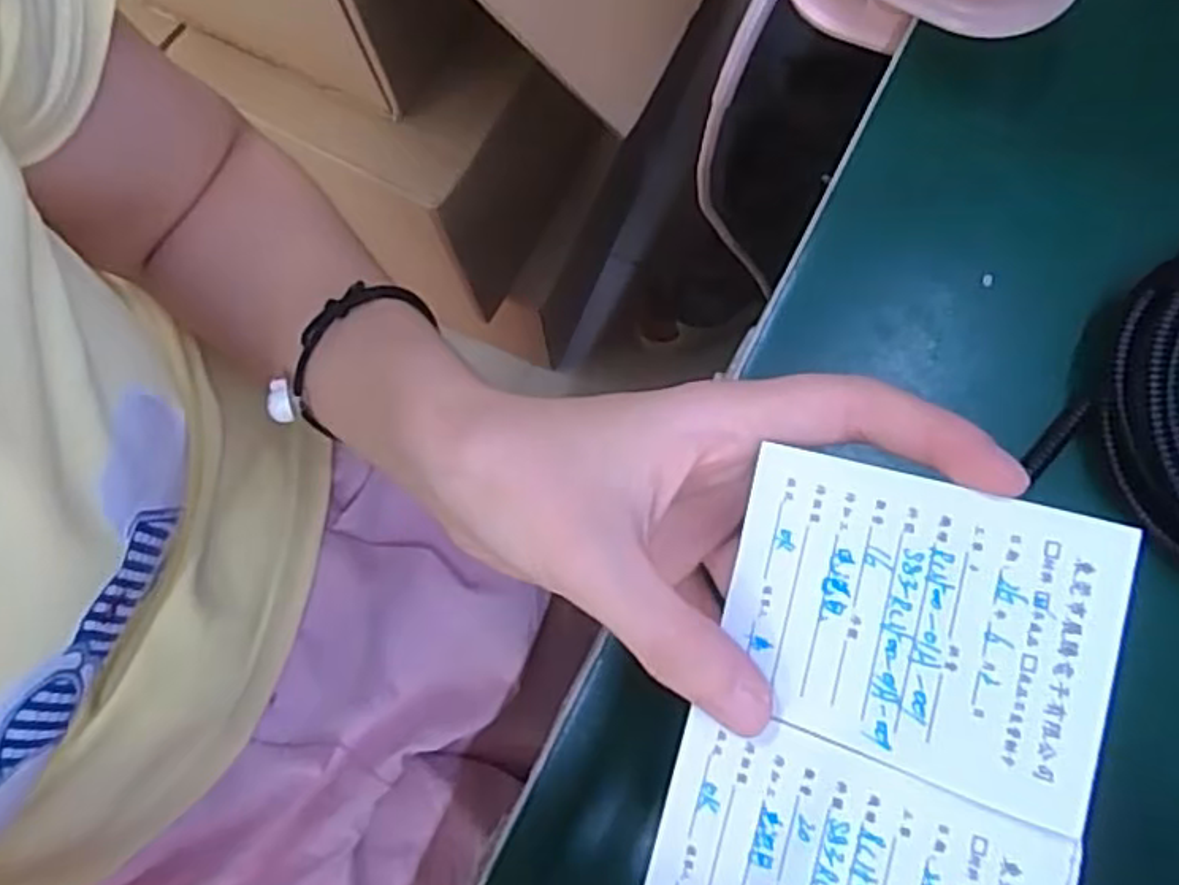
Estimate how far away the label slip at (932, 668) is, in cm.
21.2
